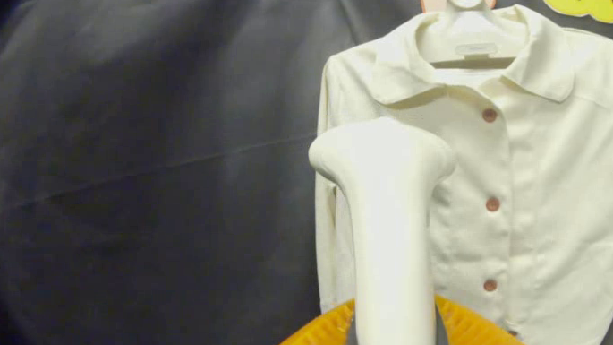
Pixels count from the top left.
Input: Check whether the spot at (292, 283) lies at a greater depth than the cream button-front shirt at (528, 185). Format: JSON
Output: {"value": true}
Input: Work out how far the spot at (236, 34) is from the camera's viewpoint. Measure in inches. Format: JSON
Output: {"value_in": 20.3}
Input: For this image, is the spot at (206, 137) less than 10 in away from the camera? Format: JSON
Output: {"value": false}
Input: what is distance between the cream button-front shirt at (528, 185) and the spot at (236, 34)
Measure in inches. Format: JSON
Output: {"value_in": 22.4}
